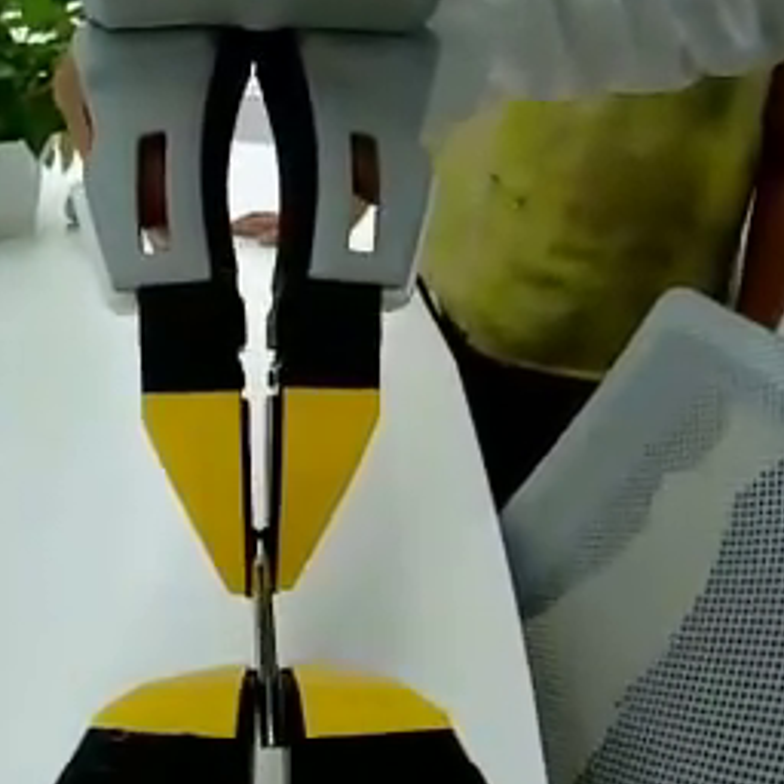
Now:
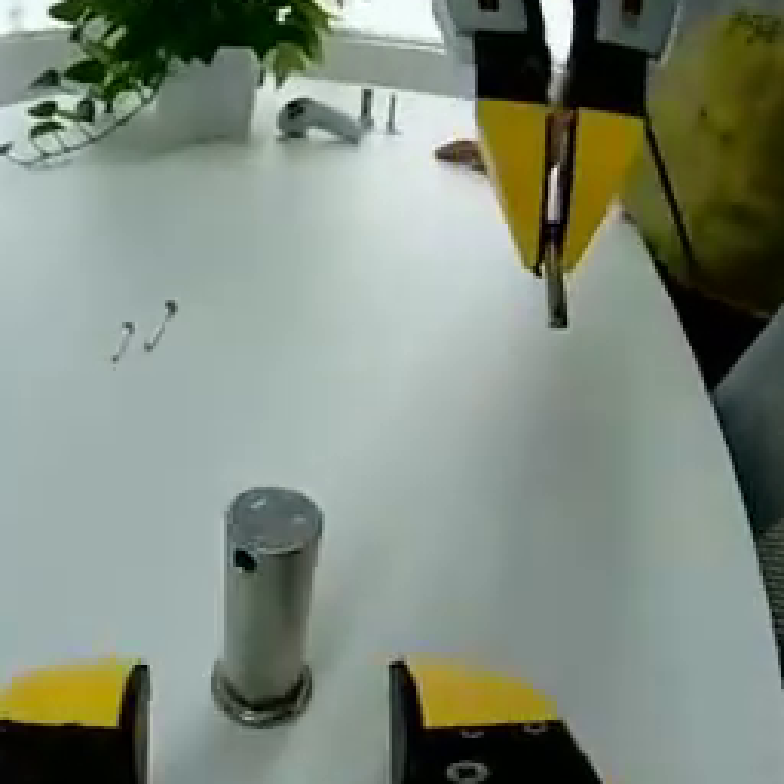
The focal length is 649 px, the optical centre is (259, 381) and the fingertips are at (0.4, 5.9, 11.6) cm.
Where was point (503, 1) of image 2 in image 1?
[177, 230]
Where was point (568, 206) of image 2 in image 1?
[278, 506]
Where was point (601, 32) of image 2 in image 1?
[317, 262]
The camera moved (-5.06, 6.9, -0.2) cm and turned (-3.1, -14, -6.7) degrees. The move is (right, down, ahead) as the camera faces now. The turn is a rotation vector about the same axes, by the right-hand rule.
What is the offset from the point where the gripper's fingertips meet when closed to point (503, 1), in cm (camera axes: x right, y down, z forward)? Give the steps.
Match in image 1: (177, 230)
Lens distortion: too large to triangulate
Depth by eye ≈ 15.8 cm
Right of the camera ≈ 7.2 cm
Down from the camera ≈ -11.2 cm
From the fingertips = (right, down, depth) − fingertips = (7.2, -11.2, 15.8) − (0.4, 5.9, 11.6) = (6.8, -17.1, 4.2) cm
Between the fingers? no
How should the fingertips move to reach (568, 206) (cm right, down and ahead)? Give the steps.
Match in image 1: (278, 506)
Lens distortion: too large to triangulate
Depth by eye ≈ 16.0 cm
Right of the camera ≈ 8.5 cm
Down from the camera ≈ -4.8 cm
From the fingertips = (right, down, depth) − fingertips = (8.5, -4.8, 16.0) − (0.4, 5.9, 11.6) = (8.1, -10.7, 4.4) cm
Between the fingers? no
